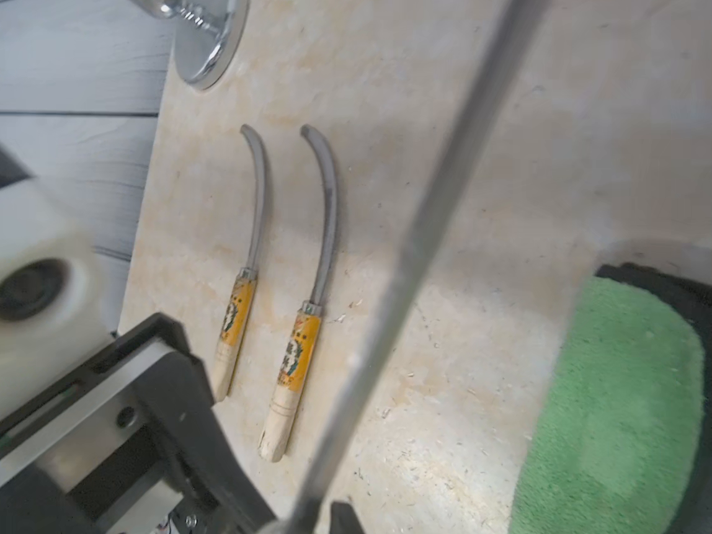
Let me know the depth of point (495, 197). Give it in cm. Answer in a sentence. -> Along the camera's viewing axis, point (495, 197) is 27 cm out.
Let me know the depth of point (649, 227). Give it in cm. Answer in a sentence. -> Along the camera's viewing axis, point (649, 227) is 22 cm out.
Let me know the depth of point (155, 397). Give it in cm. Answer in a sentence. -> Along the camera's viewing axis, point (155, 397) is 13 cm out.
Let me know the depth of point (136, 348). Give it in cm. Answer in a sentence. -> Along the camera's viewing axis, point (136, 348) is 15 cm out.
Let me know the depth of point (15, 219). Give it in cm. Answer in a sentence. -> Along the camera's viewing axis, point (15, 219) is 8 cm out.
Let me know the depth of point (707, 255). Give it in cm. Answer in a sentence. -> Along the camera's viewing axis, point (707, 255) is 21 cm out.
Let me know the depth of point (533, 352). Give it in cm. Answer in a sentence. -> Along the camera's viewing axis, point (533, 352) is 25 cm out.
